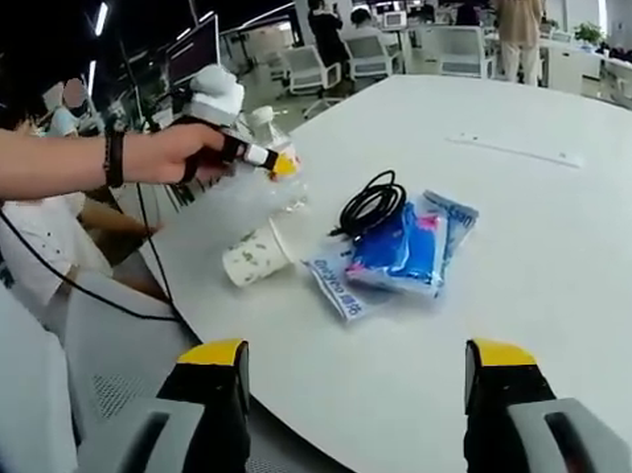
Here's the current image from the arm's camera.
The paper cup @ [258, 256] measures 5.4 cm across.
Seen from the camera, the paper cup @ [258, 256] lies at a depth of 32.3 cm.
